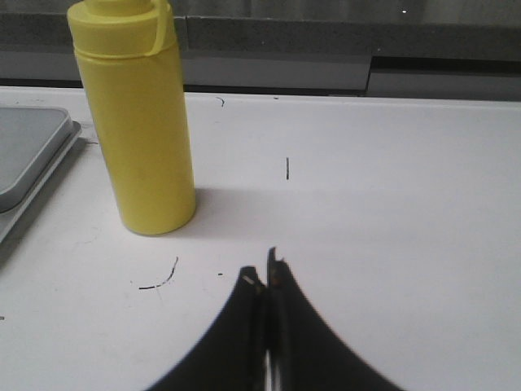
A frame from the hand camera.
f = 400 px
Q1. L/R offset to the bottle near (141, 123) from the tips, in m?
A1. Left 0.079m.

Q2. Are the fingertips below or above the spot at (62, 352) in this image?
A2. Above.

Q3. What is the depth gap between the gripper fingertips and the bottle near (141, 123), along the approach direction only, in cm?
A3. 15.7cm.

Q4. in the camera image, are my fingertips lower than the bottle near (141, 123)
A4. Yes.

